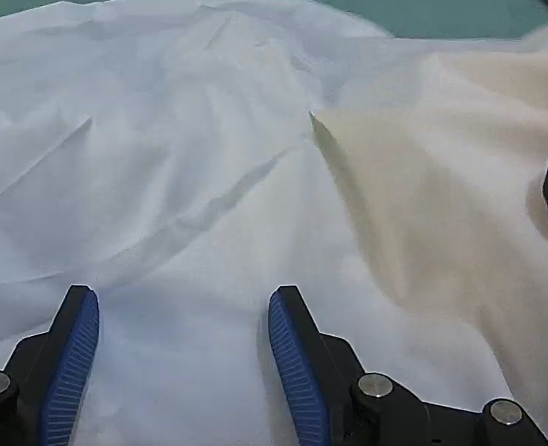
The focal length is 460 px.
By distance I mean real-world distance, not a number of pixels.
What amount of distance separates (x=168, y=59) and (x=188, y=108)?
3.0cm

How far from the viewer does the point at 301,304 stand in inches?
4.47

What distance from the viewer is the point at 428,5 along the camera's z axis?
11.98 inches

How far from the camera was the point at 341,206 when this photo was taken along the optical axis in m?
0.161

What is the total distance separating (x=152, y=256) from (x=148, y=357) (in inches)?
1.25

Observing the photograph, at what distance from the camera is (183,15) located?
201 millimetres

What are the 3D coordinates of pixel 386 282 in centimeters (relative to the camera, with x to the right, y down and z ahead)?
(3.7, 2.0, 14.8)

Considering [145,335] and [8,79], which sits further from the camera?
[8,79]

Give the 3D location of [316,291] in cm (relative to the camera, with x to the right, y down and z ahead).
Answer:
(1.4, 2.1, 14.2)

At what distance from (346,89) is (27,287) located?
145 mm

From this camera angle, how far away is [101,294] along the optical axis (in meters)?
0.123

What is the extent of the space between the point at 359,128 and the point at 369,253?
0.047 m

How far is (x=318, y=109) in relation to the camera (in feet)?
0.586

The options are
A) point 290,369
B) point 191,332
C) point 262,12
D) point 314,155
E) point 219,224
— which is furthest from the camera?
point 262,12

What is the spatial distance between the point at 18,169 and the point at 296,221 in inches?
3.71

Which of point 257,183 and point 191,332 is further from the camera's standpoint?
point 257,183

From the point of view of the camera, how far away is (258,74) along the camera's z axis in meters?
0.184

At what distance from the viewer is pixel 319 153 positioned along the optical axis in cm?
16.9

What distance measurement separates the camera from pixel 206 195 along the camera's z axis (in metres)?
0.149

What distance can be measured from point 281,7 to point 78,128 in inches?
5.29

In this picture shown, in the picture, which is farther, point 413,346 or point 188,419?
point 413,346

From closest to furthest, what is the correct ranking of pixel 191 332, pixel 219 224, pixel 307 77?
1. pixel 191 332
2. pixel 219 224
3. pixel 307 77

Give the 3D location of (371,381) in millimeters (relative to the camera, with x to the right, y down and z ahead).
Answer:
(19, 30, 82)
